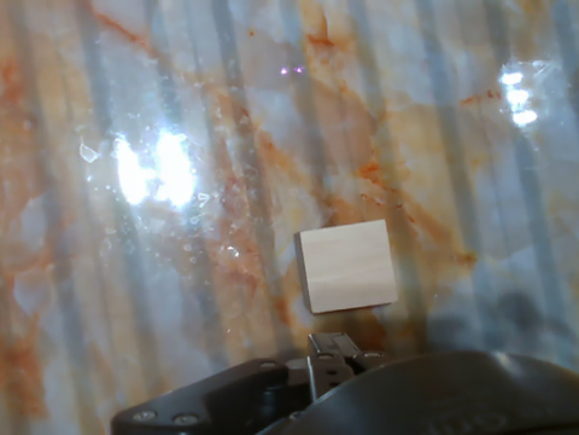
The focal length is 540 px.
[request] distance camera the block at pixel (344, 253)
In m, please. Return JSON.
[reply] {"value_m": 0.319}
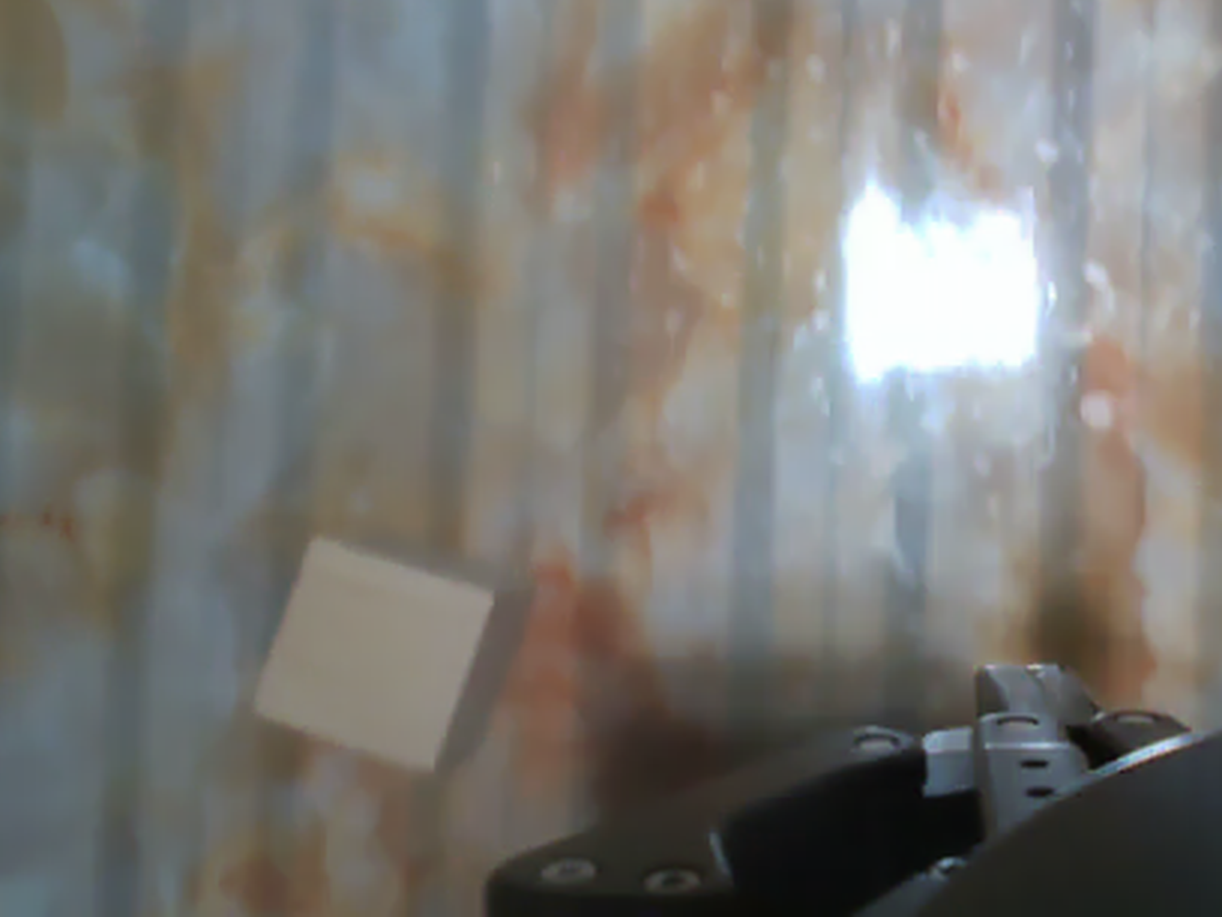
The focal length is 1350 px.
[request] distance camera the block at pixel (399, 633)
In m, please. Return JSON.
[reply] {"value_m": 0.348}
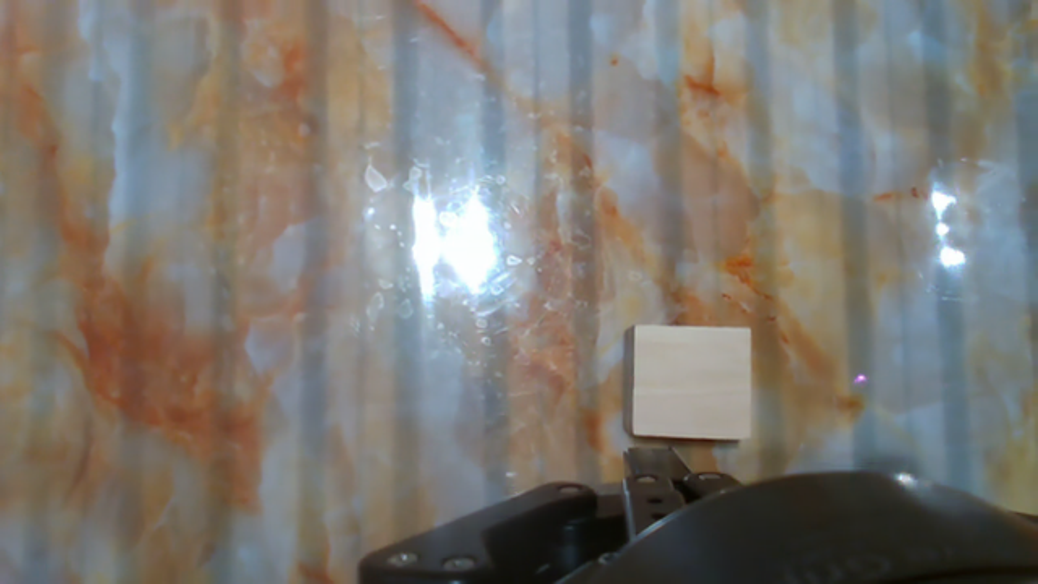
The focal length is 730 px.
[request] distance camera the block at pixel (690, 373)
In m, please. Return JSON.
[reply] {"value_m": 0.319}
